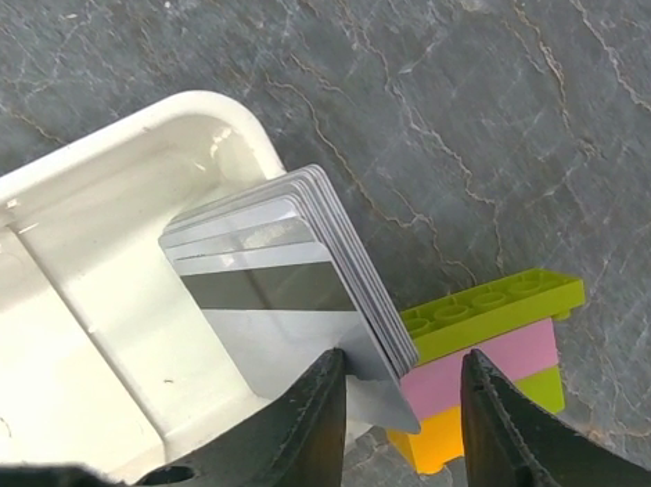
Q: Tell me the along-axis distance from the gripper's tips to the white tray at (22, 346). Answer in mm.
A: 22
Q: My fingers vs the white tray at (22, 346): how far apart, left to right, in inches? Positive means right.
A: -4.7
